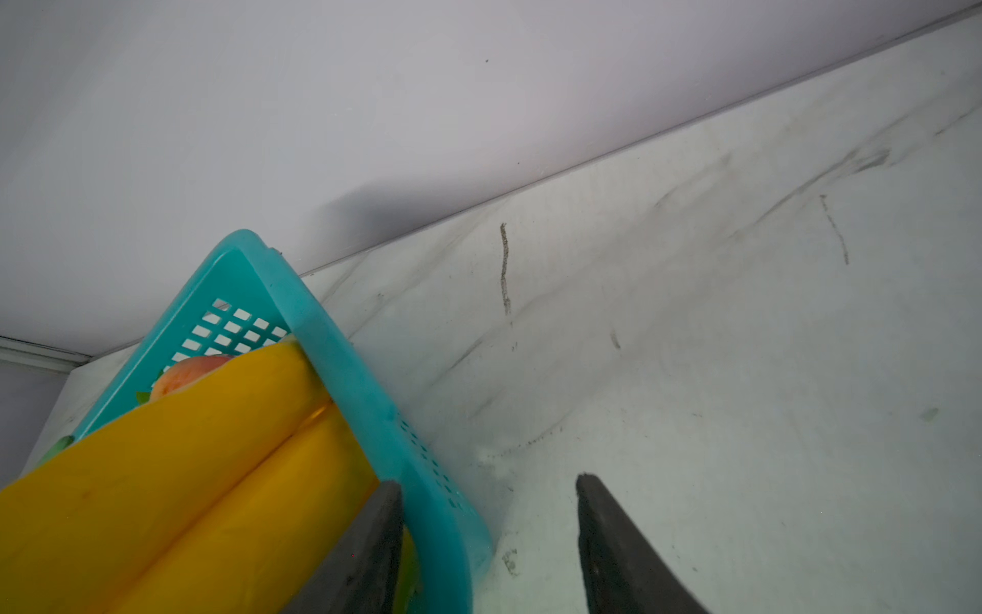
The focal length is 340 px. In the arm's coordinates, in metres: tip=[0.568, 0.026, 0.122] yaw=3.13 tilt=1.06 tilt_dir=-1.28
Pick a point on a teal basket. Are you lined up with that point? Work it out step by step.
Teal basket: at (243, 301)
Where the gripper would land, going straight down: (576, 498)
Gap right in the image ≈ -0.186 m
Gap up in the image ≈ 0.112 m
Image right, in the arm's axes = (cos(yaw), sin(yaw)) = (cos(3.13), sin(3.13)) = (-1.000, 0.012)
Image up, in the arm's axes = (-sin(yaw), cos(yaw)) = (-0.012, -1.000)
Move = gap right * image right + gap up * image up = -0.186 * (-1.000, 0.012) + 0.112 * (-0.012, -1.000) = (0.185, -0.114) m
New position = tip + move = (0.568, 0.026) + (0.185, -0.114) = (0.753, -0.088) m
Distance to move = sqrt(0.185^2 + (-0.114)^2) = 0.217 m
Lined up (within 0.02 m)? 0.217 >= 0.02, so no
